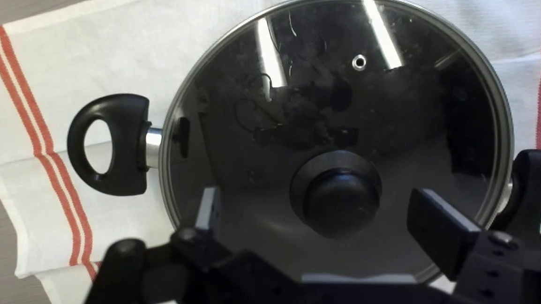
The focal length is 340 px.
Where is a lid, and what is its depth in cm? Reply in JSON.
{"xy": [346, 75], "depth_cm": 22.9}
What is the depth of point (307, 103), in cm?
23.8
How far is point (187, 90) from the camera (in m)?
0.250
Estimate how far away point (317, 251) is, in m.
0.276
